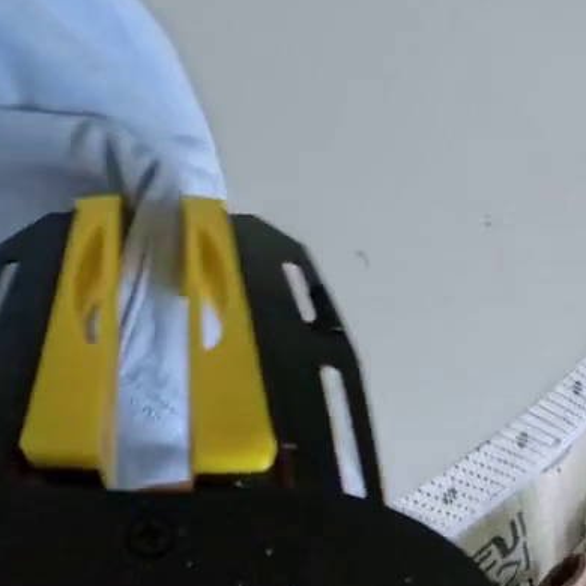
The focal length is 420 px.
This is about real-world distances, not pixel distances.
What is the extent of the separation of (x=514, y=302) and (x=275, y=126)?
8.00 inches

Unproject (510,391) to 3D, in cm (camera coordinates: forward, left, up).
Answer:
(28.3, -15.1, -7.0)

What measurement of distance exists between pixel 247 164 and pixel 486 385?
209mm

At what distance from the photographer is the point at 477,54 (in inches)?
12.44

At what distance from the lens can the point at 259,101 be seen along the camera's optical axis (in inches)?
9.69

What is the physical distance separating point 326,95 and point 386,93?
4.8 centimetres

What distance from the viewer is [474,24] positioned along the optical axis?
0.323 metres

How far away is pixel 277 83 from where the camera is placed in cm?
25.3

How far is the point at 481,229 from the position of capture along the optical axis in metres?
0.288

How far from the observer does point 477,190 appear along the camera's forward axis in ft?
0.956

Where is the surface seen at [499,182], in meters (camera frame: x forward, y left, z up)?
(0.300, -0.157, 0.073)

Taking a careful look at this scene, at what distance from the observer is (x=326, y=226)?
0.251 meters

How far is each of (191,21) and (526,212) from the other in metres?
0.280

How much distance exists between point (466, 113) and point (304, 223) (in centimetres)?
16.6

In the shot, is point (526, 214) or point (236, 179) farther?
point (526, 214)

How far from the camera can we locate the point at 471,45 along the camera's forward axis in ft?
1.036

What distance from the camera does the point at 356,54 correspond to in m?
0.278

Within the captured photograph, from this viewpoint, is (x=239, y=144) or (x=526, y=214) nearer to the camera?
(x=239, y=144)

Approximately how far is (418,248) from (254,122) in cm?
12.9

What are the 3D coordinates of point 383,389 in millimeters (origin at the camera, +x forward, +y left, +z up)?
(252, -54, -56)
